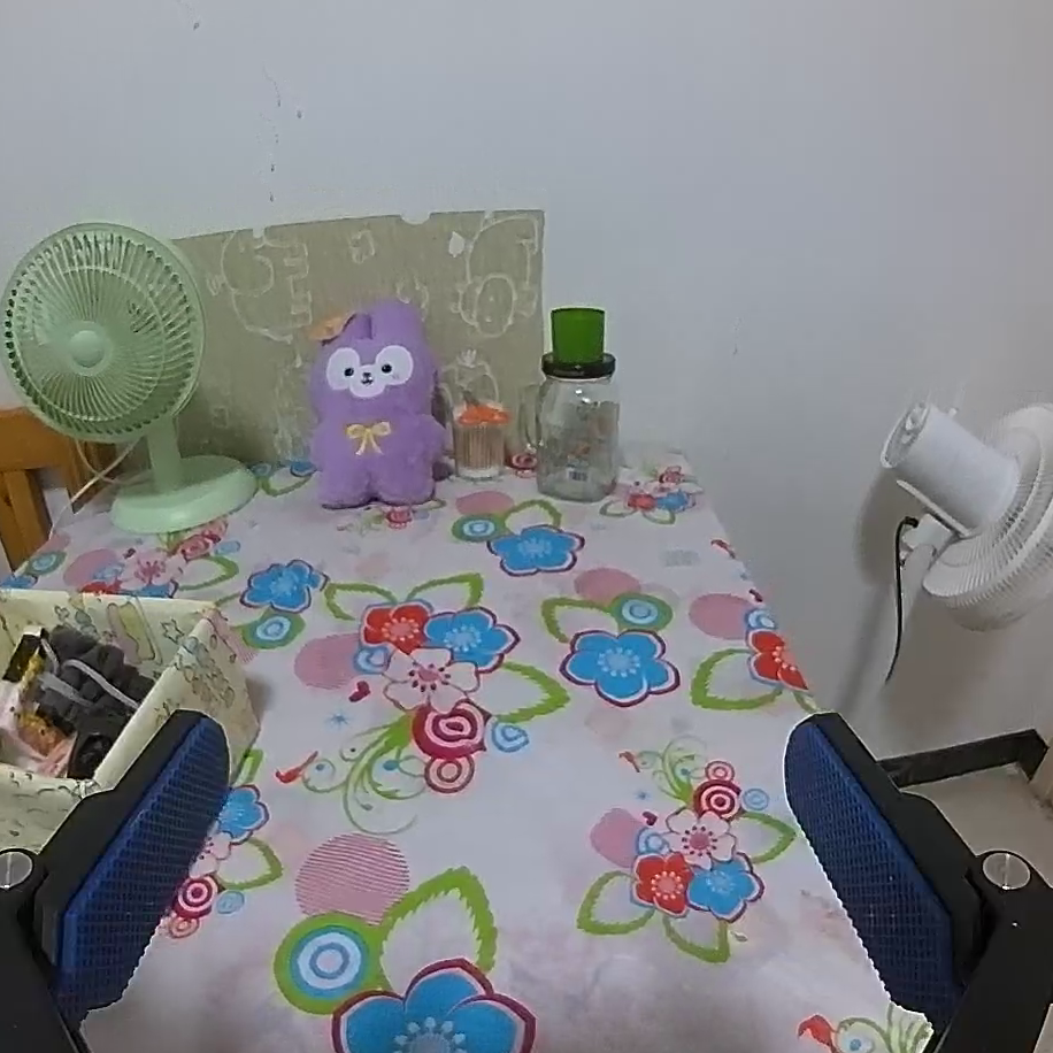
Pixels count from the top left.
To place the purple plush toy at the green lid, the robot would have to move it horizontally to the right in the image.
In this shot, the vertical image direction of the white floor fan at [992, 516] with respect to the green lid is down.
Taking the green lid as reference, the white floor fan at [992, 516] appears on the right side in the photo.
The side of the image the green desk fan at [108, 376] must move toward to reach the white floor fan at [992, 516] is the right.
